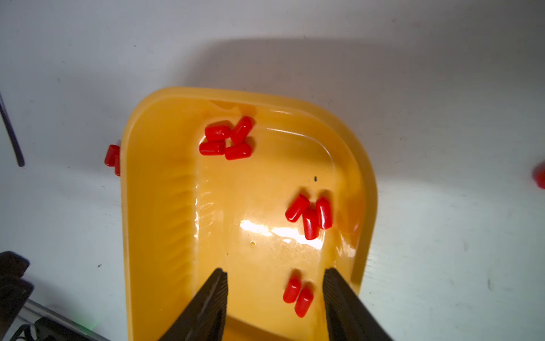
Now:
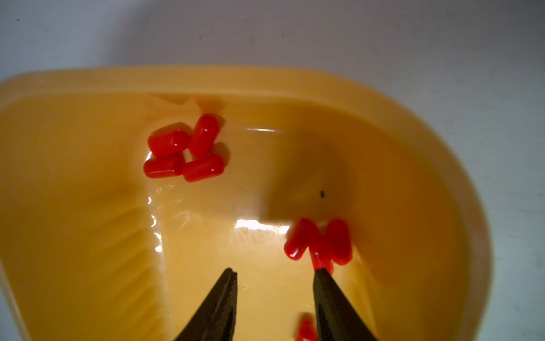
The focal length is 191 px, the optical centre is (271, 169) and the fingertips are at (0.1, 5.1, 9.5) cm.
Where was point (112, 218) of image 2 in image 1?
[173, 178]
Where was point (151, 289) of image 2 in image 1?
[188, 235]
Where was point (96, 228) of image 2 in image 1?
[165, 182]
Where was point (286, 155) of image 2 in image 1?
[291, 150]
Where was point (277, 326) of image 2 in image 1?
[274, 279]
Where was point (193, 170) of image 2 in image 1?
[231, 152]
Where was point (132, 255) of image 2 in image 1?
[180, 206]
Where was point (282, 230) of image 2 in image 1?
[285, 200]
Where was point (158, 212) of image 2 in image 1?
[203, 179]
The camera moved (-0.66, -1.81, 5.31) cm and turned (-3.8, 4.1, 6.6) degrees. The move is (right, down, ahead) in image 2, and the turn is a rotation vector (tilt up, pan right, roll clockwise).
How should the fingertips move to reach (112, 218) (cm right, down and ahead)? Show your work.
Same point in image 1: (173, 178)
Lens distortion: small
Corrected for the turn = (173, 178) rotated by (3.8, -4.1, -6.6) degrees = (156, 178)
Disparity in x = 156 - 112 = 44 px
Pixels from centre = 156 - 271 = -115 px
Depth = (focal length · move right - pixels from centre · move ahead) / disparity = (191 · (-0.66) - (-115) · 5.31) / 44 = (-126.06 - (-610.65)) / 44 = 484.59 / 44 = 11.0 cm
Right of the camera = (x - centre x) · depth / focal length = (112 - 271) · 11.0 / 191 = -9.2 cm
Down from the camera = (y - centre y) · depth / focal length = (218 - 169) · 11.0 / 191 = 2.8 cm
Offset = (right, down, depth) - fingertips = (-9.2, 2.8, 11.0) - (0.1, 5.1, 9.5) = (-9.3, -2.3, 1.5) cm
Between the fingers? no
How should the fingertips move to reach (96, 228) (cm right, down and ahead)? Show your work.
Same point in image 1: (165, 182)
Lens distortion: small
Corrected for the turn = (165, 182) rotated by (3.8, -4.1, -6.6) degrees = (149, 183)
Disparity in x = 149 - 96 = 53 px
Pixels from centre = 149 - 271 = -122 px
Depth = (focal length · move right - pixels from centre · move ahead) / disparity = (191 · (-0.66) - (-122) · 5.31) / 53 = (-126.06 - (-647.82)) / 53 = 521.76 / 53 = 9.8 cm
Right of the camera = (x - centre x) · depth / focal length = (96 - 271) · 9.8 / 191 = -9.0 cm
Down from the camera = (y - centre y) · depth / focal length = (228 - 169) · 9.8 / 191 = 3.0 cm
Offset = (right, down, depth) - fingertips = (-9.0, 3.0, 9.8) - (0.1, 5.1, 9.5) = (-9.1, -2.1, 0.3) cm
Between the fingers? no
